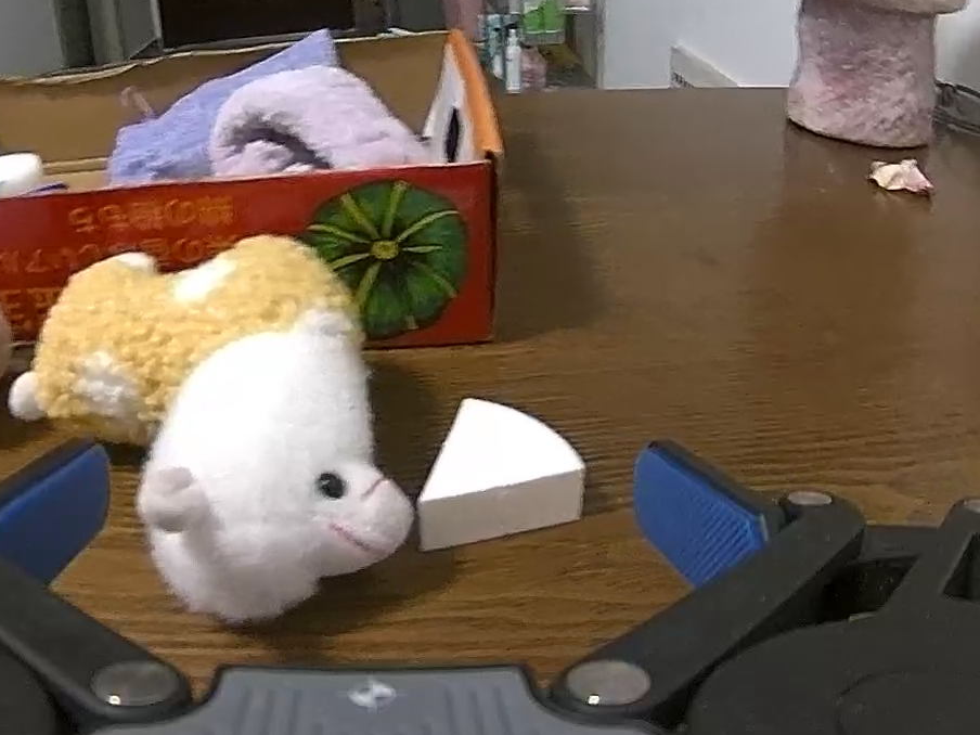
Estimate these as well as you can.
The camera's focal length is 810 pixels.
Suppose the white sponge-like block near (508,475) and the yellow-and-white plush near (123,337) swapped spots. In the image, which side of the yellow-and-white plush near (123,337) would the white sponge-like block near (508,475) then be on: right or left?
Answer:
Left.
A tight bounding box around the yellow-and-white plush near (123,337) must grow to also include the white sponge-like block near (508,475). Which side edge has to be pushed outward, the left or right one?
Answer:
Right.
